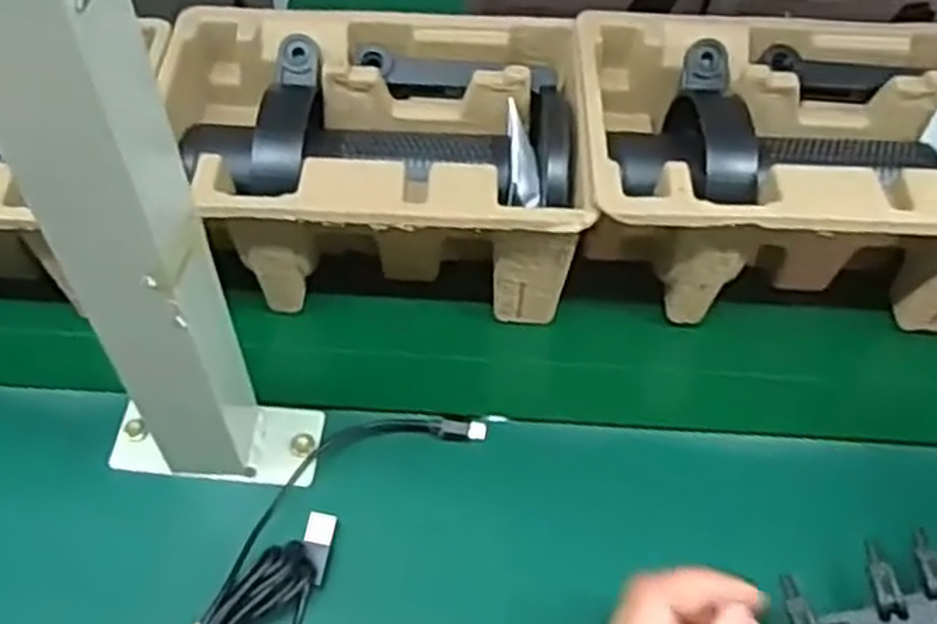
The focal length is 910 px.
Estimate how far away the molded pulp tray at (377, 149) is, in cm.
49.6
